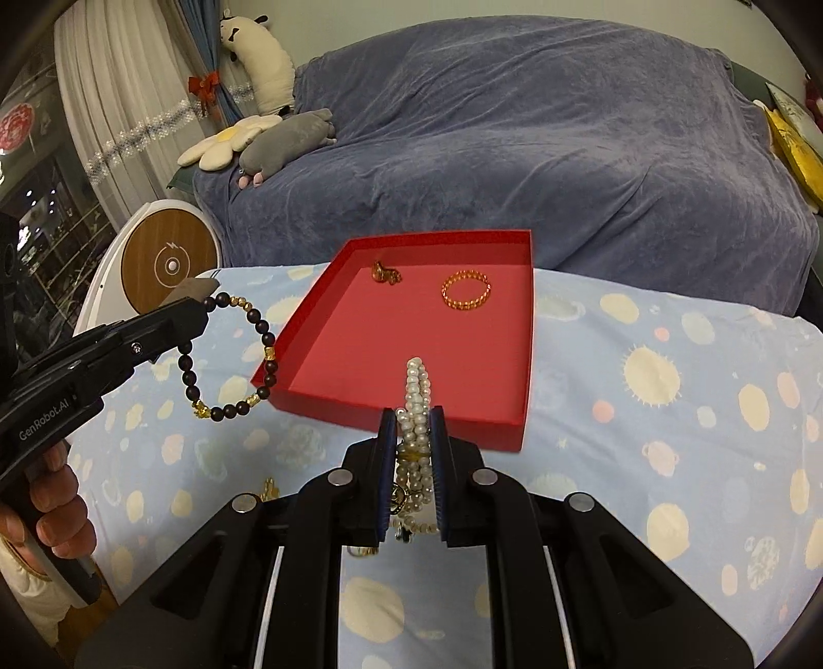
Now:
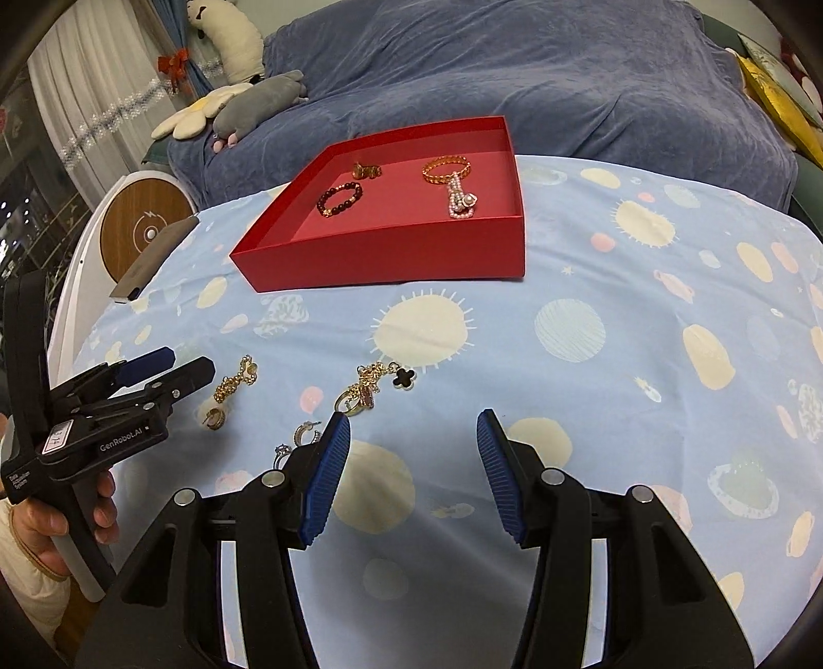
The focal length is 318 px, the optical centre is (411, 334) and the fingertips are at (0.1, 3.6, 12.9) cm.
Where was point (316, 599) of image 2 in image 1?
out of view
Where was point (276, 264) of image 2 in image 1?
[296, 400]
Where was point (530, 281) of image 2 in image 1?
[526, 452]
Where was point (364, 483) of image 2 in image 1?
[366, 606]
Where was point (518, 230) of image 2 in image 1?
[519, 429]
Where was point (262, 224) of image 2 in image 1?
[282, 342]
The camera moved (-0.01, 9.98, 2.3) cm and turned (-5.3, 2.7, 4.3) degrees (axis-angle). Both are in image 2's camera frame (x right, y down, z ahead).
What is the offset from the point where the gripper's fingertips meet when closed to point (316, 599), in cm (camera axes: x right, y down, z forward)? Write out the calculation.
Match in image 1: out of view, so can't triangulate
Estimated depth ≈ 11.4 cm
Right of the camera ≈ -4.9 cm
Down from the camera ≈ 13.6 cm
Offset = (right, down, depth) − fingertips = (-4.9, 13.6, 11.4) − (0.1, 3.6, 12.9) = (-5.0, 10.0, -1.5) cm
Between the fingers? no
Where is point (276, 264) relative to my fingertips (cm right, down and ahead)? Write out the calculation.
Match in image 1: (296, 400)
Lens distortion: too large to triangulate
Estimated depth ≈ 23.7 cm
Right of the camera ≈ -11.0 cm
Down from the camera ≈ -5.7 cm
Offset = (right, down, depth) − fingertips = (-11.0, -5.7, 23.7) − (0.1, 3.6, 12.9) = (-11.1, -9.3, 10.8) cm
Between the fingers? no
